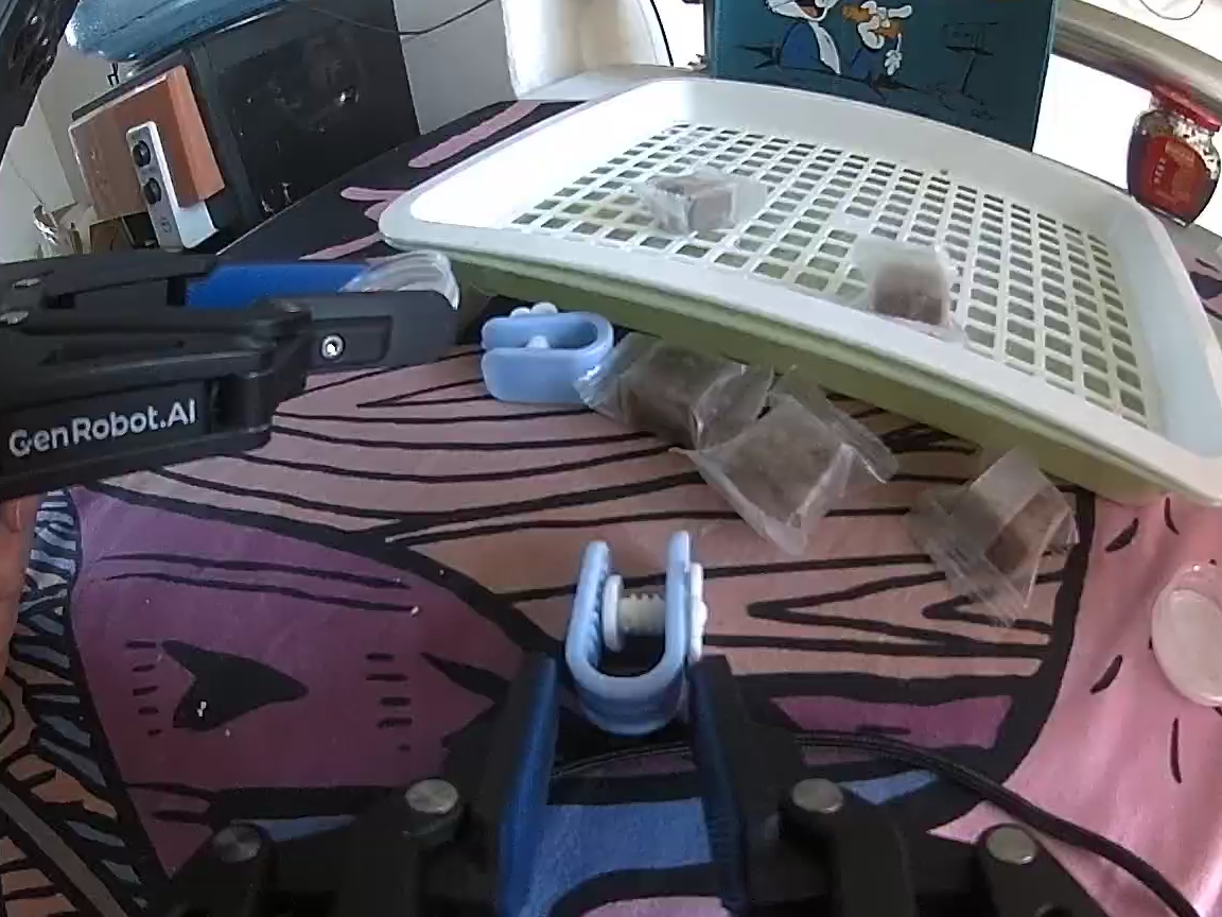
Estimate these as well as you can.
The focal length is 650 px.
Suppose a half-photo thumbnail must include the part of the white lattice tray located at [1087, 353]. Which half, left or right, should it show?
Answer: right
Which half of the picture would contain the part of the white lattice tray located at [1087, 353], left or right, after a flip that keeps the top and bottom edges where they are?
Answer: left
